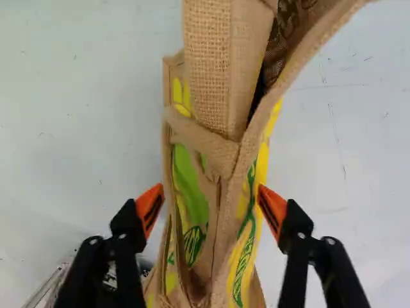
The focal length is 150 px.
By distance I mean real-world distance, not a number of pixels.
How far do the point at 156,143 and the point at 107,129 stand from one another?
0.115 m

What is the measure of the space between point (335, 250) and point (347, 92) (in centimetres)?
35.7

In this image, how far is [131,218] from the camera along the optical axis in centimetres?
12.8

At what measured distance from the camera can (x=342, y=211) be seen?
0.430 meters

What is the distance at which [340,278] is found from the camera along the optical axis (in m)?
0.088

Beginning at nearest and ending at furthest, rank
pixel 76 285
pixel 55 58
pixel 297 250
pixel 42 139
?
pixel 76 285, pixel 297 250, pixel 55 58, pixel 42 139

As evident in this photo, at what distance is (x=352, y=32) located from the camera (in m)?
0.277

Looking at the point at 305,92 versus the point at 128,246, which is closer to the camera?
the point at 128,246

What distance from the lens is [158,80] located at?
31.2 centimetres

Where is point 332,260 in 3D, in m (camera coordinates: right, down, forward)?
(0.080, 0.066, 0.100)

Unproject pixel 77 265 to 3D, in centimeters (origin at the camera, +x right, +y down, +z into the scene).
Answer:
(-8.4, 6.6, 9.4)

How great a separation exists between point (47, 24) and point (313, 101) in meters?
0.554

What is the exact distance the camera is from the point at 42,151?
0.370 metres

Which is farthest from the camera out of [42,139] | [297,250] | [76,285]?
[42,139]

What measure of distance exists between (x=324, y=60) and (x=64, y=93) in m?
0.541

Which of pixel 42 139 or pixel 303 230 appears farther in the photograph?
pixel 42 139

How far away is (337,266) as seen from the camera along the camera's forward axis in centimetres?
9.4

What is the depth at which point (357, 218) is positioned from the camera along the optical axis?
43.8cm

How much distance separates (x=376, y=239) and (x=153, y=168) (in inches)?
28.26

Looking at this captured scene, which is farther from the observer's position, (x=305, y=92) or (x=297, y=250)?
(x=305, y=92)

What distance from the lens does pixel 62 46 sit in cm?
29.0

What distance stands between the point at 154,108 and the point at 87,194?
312 mm

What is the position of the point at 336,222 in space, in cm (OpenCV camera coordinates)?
(36.8, 18.4, 44.6)
